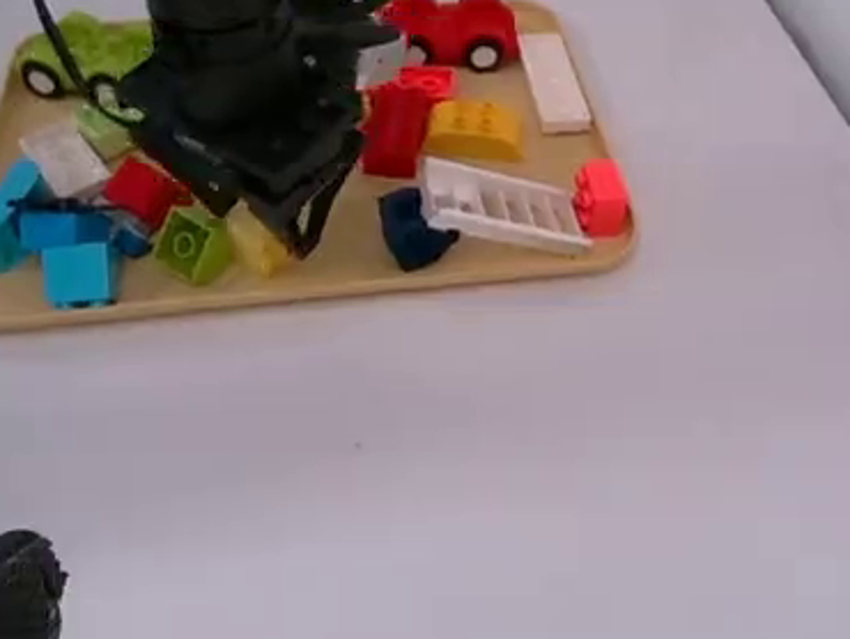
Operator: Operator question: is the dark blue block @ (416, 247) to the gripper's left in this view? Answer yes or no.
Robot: yes
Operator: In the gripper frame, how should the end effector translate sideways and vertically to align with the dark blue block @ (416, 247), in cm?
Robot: left 4.0, then down 13.9
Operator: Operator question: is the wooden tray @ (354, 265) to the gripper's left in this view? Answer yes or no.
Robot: yes
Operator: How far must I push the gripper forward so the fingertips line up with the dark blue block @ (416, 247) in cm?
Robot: 36.8
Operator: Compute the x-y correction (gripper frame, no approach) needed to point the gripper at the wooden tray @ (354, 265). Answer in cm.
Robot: left 7.7, then down 15.7
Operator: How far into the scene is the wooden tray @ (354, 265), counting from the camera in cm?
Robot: 50.5
